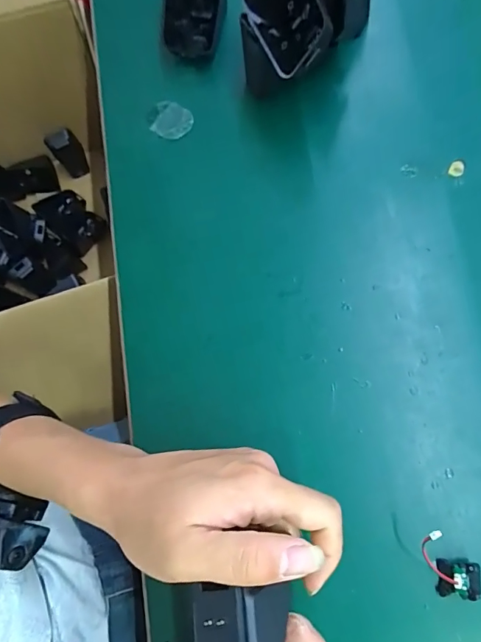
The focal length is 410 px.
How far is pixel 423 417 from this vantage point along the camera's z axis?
25.1 centimetres

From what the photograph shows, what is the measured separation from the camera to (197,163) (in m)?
0.351

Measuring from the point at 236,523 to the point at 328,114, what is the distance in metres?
0.312

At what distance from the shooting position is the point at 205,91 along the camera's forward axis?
36.4 centimetres

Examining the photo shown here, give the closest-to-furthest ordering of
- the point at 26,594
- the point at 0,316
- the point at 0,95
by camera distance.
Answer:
the point at 26,594 → the point at 0,316 → the point at 0,95

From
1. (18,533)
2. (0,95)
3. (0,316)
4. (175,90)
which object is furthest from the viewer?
(0,95)

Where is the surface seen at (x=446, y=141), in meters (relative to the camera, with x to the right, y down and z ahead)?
(0.158, -0.131, 0.318)

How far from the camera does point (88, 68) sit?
0.623m

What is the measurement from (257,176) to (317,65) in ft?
0.335

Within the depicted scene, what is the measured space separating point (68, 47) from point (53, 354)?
392 mm

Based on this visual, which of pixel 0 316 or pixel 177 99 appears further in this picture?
pixel 0 316

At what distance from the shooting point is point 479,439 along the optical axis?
0.792 feet

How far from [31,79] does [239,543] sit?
2.170 ft

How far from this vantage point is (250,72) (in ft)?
1.115

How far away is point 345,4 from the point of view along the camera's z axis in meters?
0.289

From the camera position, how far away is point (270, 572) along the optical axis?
0.521ft

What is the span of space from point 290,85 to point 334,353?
0.218 metres

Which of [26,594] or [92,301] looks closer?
[26,594]

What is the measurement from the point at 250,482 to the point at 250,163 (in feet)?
0.829

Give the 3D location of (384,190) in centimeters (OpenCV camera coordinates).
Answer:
(10.9, -9.1, 30.9)

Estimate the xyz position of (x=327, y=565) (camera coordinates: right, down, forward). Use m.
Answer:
(0.044, 0.125, 0.185)

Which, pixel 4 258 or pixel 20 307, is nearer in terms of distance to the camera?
pixel 20 307

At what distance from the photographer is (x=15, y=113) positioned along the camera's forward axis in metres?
0.672
